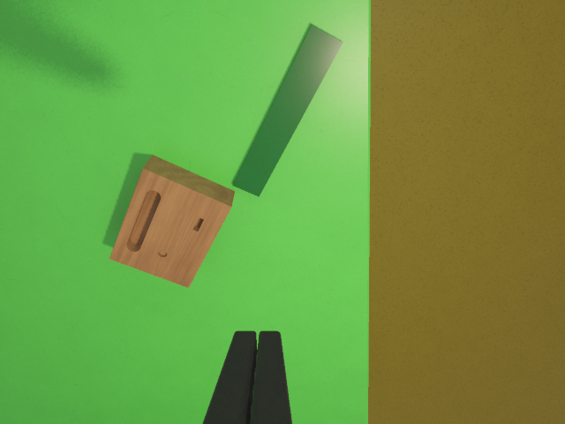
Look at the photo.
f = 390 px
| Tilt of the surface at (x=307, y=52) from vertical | 90° |
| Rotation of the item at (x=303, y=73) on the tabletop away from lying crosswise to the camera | 63° |
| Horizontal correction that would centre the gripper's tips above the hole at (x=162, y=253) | 0.141 meters |
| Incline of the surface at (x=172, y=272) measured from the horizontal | 0° |
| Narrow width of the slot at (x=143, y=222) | 0.012 meters |
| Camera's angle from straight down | 31° |
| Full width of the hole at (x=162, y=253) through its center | 0.008 meters |
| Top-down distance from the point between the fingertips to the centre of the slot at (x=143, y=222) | 0.128 meters |
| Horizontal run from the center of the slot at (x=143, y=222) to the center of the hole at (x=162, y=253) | 0.034 meters |
